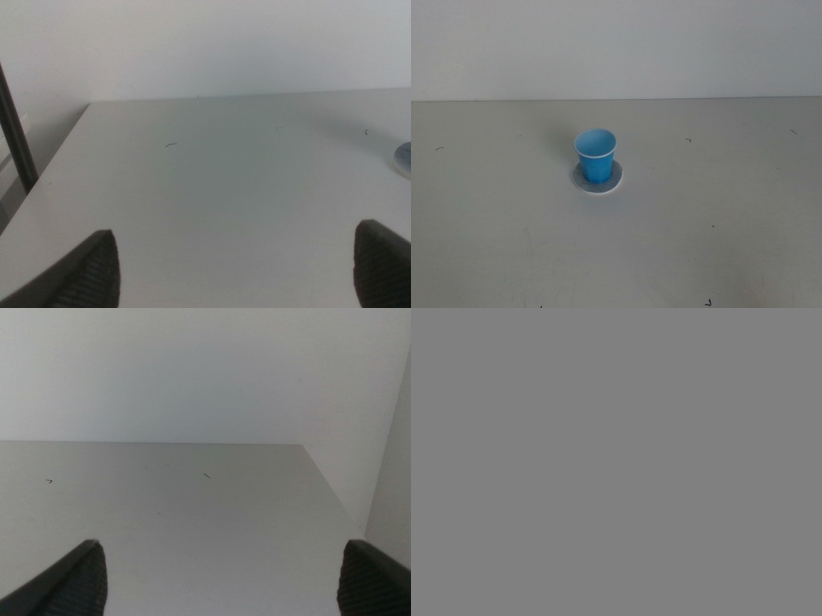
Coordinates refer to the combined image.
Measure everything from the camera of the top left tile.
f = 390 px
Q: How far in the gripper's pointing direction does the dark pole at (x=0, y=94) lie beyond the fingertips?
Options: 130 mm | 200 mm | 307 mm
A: 307 mm
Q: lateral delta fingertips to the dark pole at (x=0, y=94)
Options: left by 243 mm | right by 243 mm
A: left by 243 mm
